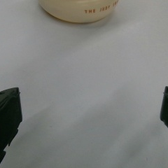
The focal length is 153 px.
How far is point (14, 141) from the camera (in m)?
0.11
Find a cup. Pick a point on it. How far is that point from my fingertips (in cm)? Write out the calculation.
Where the fingertips would meet: at (87, 94), depth: about 11.4 cm
Cup: at (80, 9), depth: about 15.8 cm
Ahead = object depth - fingertip depth = 15.8 - 11.4 = 4.4 cm
Right of the fingertips: about -0.4 cm
Down from the fingertips: about -8.5 cm
Straight-line distance = sqrt(ahead^2 + right^2 + down^2) = sqrt(4.4^2 + (-0.4)^2 + (-8.5)^2) = 9.6 cm
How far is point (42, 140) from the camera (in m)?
0.11
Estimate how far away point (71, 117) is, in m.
0.12
